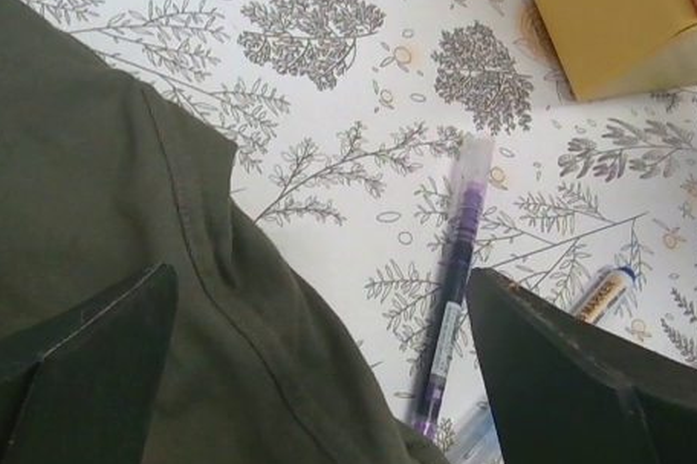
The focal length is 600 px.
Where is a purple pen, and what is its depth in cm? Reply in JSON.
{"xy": [479, 148], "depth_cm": 27.5}
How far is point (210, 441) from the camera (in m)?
0.17
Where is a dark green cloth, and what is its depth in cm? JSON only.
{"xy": [23, 176], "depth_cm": 17.7}
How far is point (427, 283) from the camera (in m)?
0.25
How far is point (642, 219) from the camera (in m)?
0.31
